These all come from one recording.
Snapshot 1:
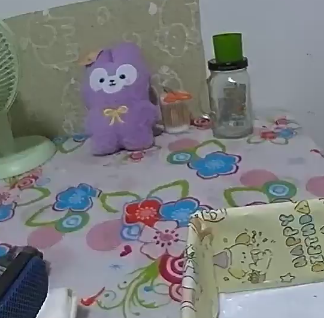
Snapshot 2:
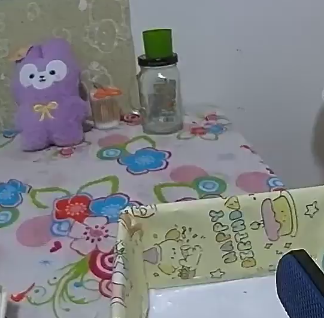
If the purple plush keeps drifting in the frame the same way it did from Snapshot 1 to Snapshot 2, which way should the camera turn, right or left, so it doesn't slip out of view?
left

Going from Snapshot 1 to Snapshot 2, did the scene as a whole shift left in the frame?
yes

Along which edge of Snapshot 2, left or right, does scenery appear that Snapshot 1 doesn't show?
right

